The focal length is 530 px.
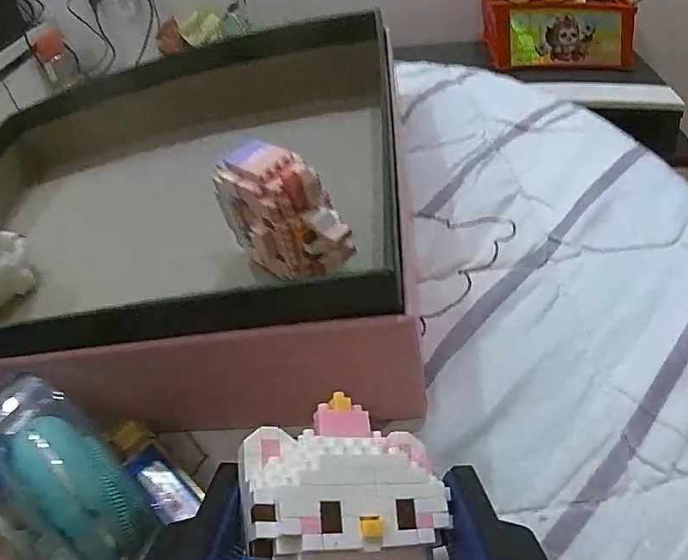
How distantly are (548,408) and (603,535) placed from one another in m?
0.04

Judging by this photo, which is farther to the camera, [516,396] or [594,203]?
[594,203]

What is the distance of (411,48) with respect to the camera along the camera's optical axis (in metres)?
1.20

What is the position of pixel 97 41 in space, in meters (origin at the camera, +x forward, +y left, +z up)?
(1.219, 0.655, 0.663)

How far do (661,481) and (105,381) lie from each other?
0.17m

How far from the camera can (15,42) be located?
41.34 inches

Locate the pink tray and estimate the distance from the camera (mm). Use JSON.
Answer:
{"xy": [180, 360], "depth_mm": 141}

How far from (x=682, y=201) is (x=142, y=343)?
0.23 metres

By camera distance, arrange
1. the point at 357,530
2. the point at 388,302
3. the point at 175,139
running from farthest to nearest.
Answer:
the point at 175,139 > the point at 388,302 > the point at 357,530

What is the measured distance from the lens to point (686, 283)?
0.17 m

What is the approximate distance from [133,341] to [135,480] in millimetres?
41

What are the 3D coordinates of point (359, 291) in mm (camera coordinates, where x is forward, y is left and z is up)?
(125, -4, -3)

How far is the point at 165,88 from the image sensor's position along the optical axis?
316 millimetres

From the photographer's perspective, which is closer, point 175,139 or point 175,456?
point 175,456

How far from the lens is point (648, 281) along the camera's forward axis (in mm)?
174

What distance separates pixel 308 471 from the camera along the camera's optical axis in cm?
9.2

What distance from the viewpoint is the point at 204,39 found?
1.05 m

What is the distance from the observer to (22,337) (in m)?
0.14
